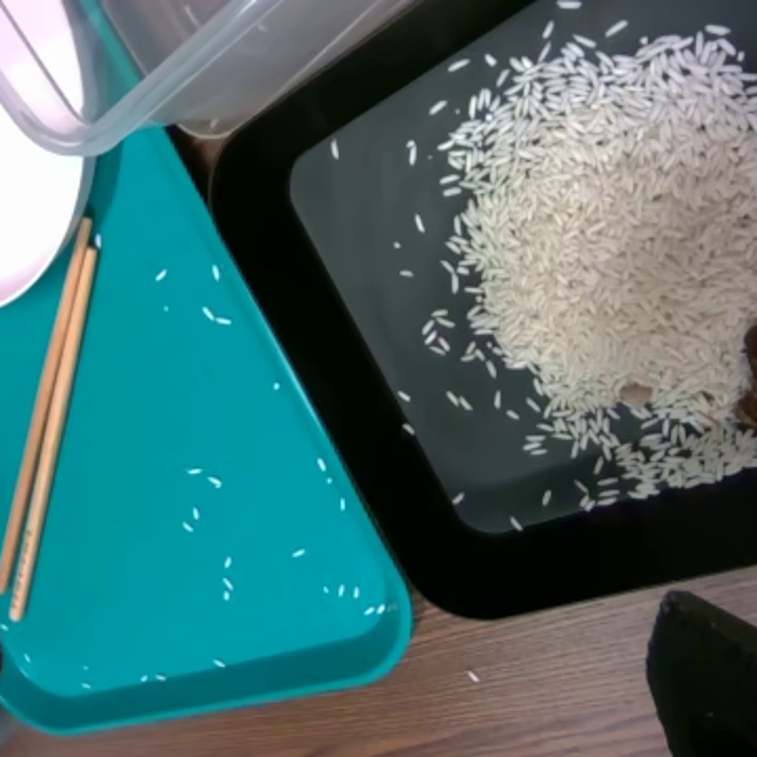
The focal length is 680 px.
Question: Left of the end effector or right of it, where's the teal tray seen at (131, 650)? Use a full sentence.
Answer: The lateral correction needed for the teal tray is to the left.

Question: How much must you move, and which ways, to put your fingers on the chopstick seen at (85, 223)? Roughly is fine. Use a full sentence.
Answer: Measured from the fingertips in the gripper frame, the chopstick seen at (85, 223) lies 10 cm left, 1 cm up and 22 cm forward.

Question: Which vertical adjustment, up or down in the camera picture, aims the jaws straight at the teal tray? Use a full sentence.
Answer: The gripper, to aim squarely at the teal tray, must move in the image down.

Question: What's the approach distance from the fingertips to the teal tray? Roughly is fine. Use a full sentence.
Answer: The approach depth from the fingertips to the teal tray is about 21 cm.

